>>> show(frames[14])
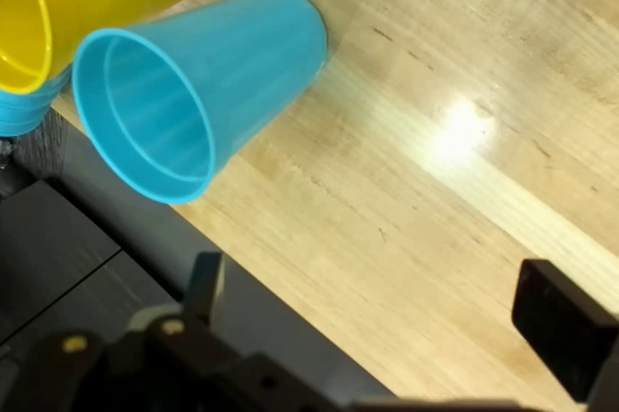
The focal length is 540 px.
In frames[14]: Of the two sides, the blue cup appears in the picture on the left.
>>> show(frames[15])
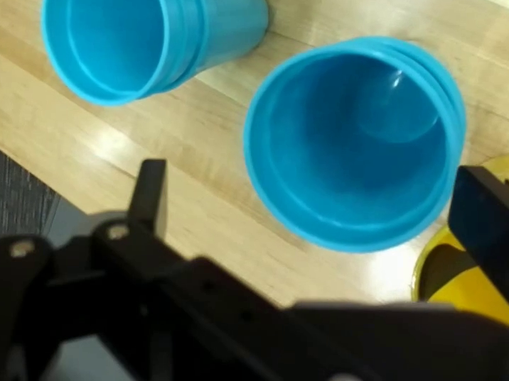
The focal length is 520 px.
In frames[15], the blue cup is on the right.
